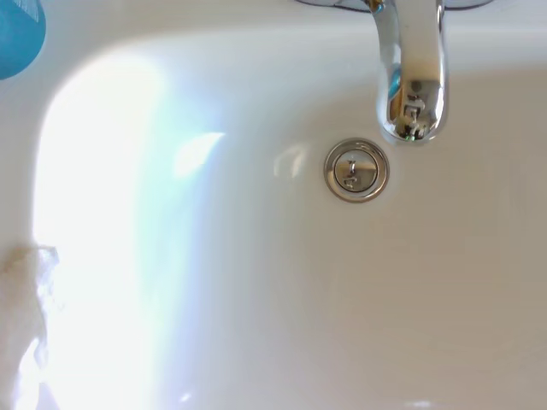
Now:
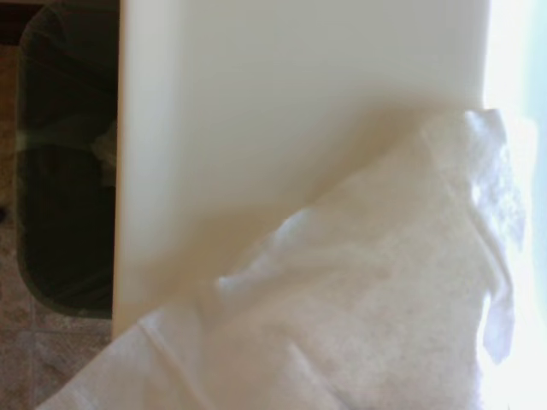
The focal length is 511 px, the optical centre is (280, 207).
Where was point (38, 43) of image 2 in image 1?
out of view
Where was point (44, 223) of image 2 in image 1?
out of view
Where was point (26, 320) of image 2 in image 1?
out of view
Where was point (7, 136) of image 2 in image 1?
out of view
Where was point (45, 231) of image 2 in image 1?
out of view
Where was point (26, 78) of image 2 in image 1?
out of view
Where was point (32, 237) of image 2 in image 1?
out of view
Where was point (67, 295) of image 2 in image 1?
out of view
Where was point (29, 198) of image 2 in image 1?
out of view
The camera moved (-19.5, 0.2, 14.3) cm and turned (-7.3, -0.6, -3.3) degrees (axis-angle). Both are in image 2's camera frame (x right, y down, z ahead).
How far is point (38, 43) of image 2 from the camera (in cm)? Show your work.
In image 1: out of view, so can't triangulate
Estimated depth ≈ 60.3 cm
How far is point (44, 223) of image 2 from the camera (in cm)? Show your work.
In image 1: out of view, so can't triangulate
Estimated depth ≈ 64.7 cm
